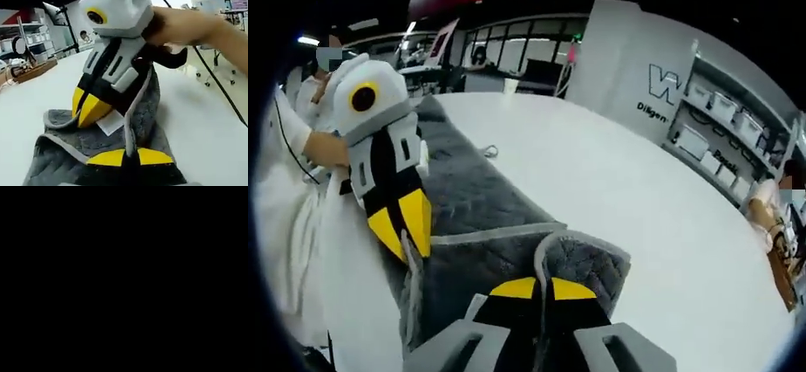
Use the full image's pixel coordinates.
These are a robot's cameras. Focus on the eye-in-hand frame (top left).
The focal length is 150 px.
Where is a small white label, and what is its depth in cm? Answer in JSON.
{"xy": [109, 124], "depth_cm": 17.4}
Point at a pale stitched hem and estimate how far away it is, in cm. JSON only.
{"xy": [66, 148], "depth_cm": 13.4}
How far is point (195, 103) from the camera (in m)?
0.202
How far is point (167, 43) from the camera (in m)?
0.191
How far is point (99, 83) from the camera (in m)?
0.175
